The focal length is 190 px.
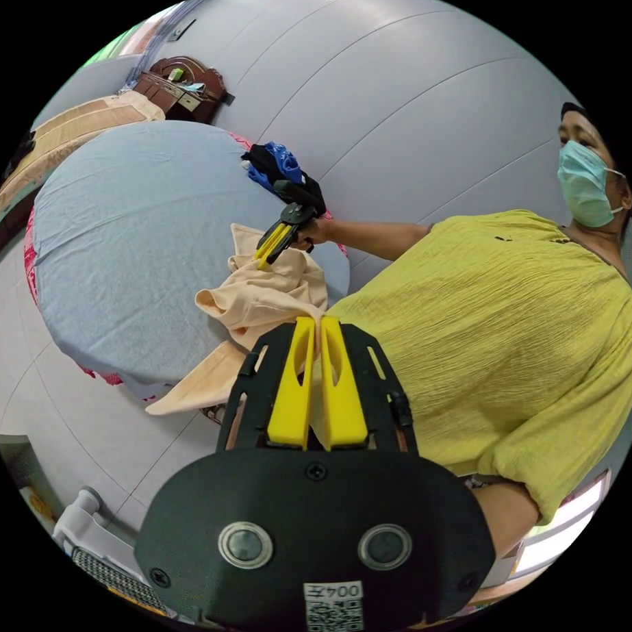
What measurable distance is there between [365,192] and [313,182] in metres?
0.393

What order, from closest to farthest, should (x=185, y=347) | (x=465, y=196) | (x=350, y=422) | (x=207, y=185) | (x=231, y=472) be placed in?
(x=231, y=472), (x=350, y=422), (x=185, y=347), (x=207, y=185), (x=465, y=196)

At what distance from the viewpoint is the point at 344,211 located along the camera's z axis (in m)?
1.288

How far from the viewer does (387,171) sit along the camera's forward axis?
100.6cm

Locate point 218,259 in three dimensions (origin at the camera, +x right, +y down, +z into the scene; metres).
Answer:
(-0.298, -0.174, 0.534)

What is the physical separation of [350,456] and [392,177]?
1.436m

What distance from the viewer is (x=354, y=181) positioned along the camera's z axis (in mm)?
1134

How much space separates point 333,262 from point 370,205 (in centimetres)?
61.8

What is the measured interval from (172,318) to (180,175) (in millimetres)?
612

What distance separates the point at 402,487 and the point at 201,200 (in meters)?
0.836

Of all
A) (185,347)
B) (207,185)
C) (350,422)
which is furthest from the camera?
(207,185)

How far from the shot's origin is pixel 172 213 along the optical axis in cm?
47.1

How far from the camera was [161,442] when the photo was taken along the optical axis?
807 millimetres

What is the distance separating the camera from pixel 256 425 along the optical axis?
0.202 ft

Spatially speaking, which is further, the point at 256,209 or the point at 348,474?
the point at 256,209

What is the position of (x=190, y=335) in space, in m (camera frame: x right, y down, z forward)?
(-0.296, 0.045, 0.400)

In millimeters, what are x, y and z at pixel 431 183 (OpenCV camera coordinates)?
(720, -840, 927)

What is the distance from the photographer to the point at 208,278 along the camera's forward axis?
1.607 feet

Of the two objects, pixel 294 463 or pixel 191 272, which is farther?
pixel 191 272

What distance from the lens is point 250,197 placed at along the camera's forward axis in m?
0.748

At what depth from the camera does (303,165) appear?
1.185m

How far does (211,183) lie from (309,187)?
543 mm

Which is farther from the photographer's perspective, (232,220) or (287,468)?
(232,220)
